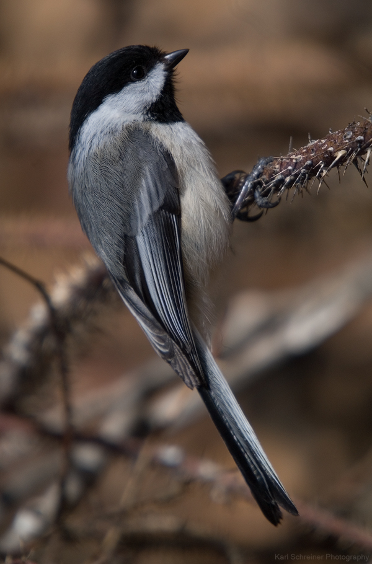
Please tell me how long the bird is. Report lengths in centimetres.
12.6 centimetres.
